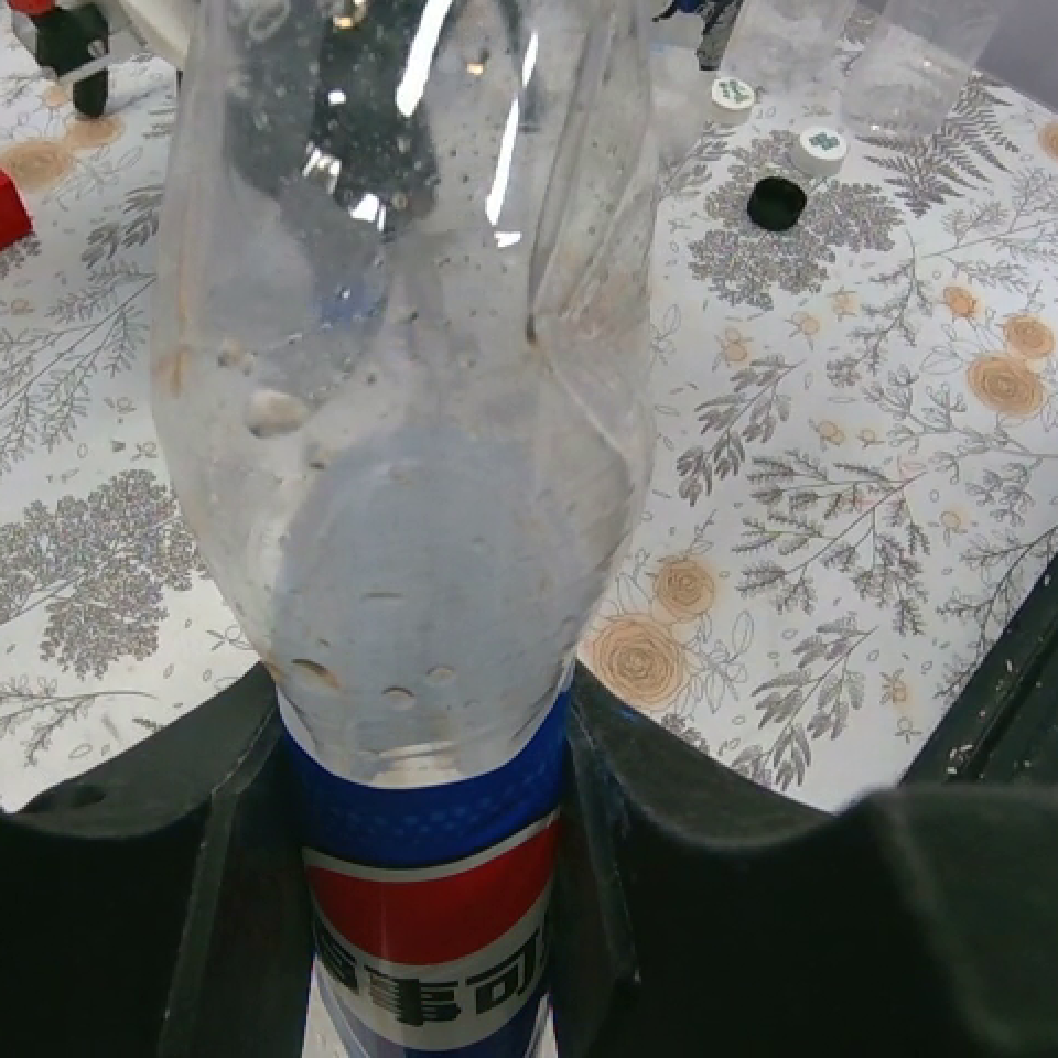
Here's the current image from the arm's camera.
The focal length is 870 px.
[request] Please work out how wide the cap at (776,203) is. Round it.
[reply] 3 cm
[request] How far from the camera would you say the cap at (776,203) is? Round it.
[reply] 48 cm
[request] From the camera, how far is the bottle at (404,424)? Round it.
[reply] 7 cm
